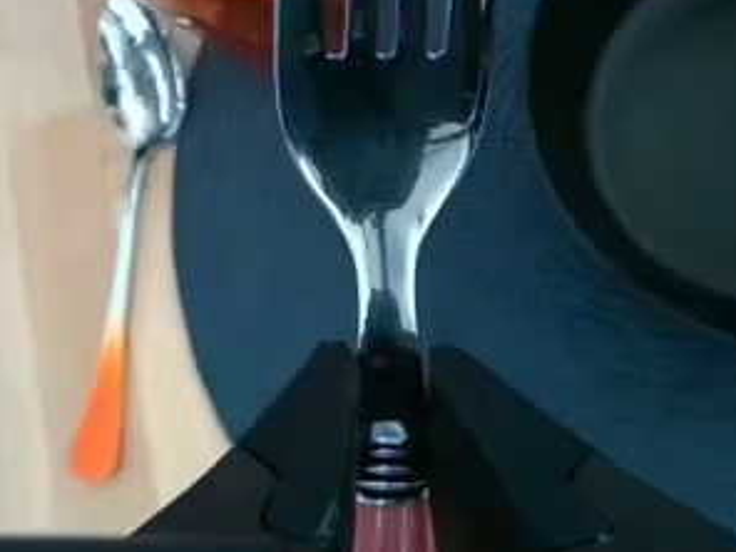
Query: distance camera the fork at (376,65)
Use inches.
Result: 3.7in.
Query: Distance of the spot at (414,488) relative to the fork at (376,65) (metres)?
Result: 0.048m.
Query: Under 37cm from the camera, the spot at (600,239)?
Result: Yes.
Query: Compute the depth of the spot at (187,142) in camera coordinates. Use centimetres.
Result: 33.2cm.
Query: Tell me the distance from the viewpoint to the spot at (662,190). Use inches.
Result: 11.2in.
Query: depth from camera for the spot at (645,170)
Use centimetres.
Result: 28.7cm.
